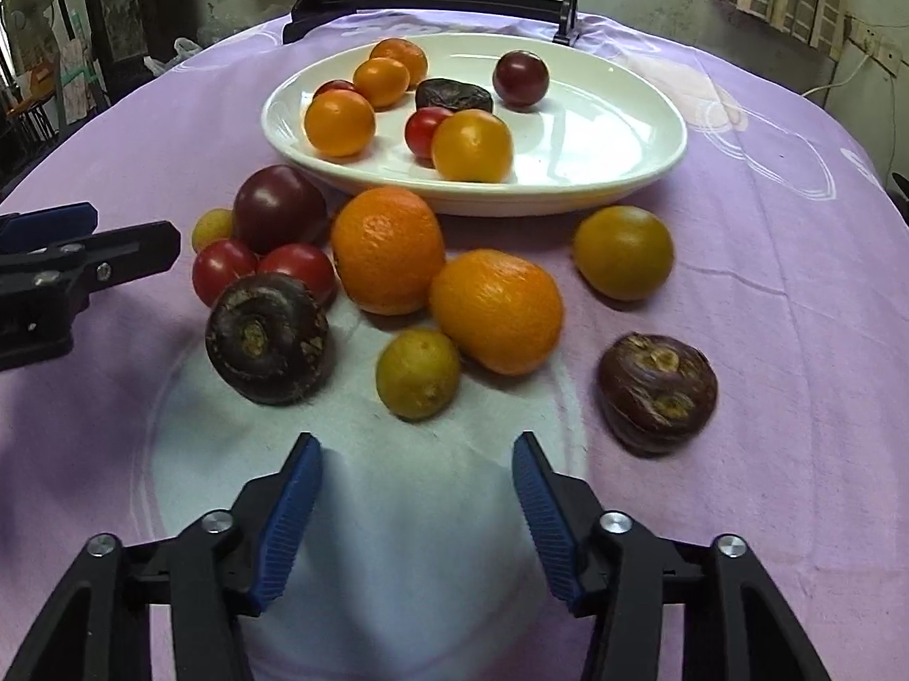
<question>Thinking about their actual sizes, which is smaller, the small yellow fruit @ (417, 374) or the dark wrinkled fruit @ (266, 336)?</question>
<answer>the small yellow fruit</answer>
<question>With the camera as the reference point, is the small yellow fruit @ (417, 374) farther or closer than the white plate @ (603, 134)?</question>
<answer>closer</answer>
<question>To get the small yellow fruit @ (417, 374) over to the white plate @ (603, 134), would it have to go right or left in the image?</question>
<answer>right</answer>
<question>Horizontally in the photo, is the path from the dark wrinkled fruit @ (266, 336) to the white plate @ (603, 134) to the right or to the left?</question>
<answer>right</answer>
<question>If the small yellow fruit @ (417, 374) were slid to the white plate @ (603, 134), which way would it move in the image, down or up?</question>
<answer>up</answer>
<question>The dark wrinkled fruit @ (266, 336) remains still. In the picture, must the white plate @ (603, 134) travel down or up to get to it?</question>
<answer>down</answer>
